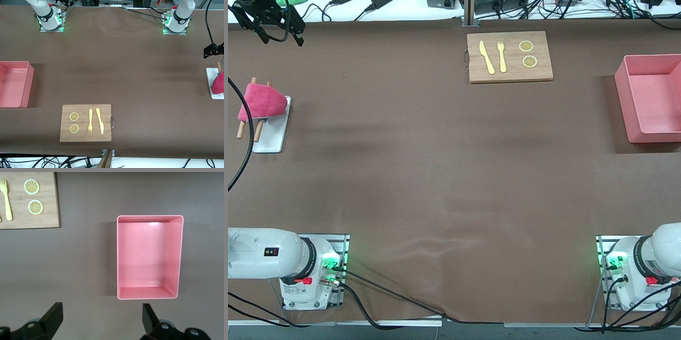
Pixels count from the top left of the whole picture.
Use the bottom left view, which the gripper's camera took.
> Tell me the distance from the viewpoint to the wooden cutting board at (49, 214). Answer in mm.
564 millimeters
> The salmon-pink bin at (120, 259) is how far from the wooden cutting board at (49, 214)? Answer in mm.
361 millimeters
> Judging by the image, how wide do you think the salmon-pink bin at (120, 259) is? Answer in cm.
26.0 centimeters
